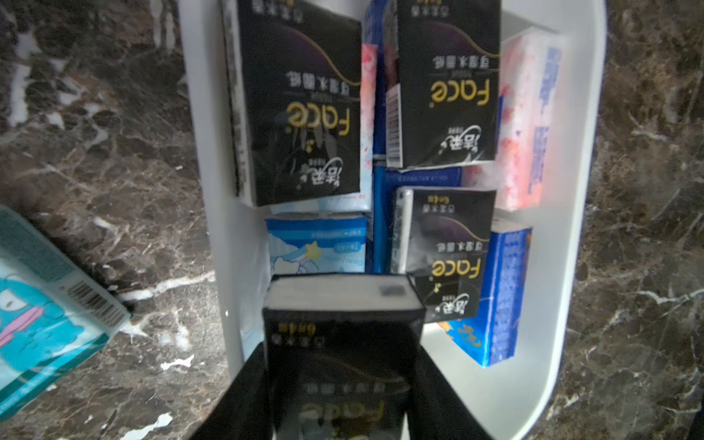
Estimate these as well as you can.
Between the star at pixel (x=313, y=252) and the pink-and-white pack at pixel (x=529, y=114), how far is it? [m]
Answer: Around 0.119 m
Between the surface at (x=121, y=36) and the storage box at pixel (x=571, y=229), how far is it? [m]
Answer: Around 0.232 m
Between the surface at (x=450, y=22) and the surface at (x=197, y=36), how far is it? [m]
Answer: Around 0.090 m
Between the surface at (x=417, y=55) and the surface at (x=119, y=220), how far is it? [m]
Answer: Around 0.162 m
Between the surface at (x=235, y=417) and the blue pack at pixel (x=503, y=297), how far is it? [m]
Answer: Around 0.133 m
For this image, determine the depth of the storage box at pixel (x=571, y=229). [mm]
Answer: Around 120 mm
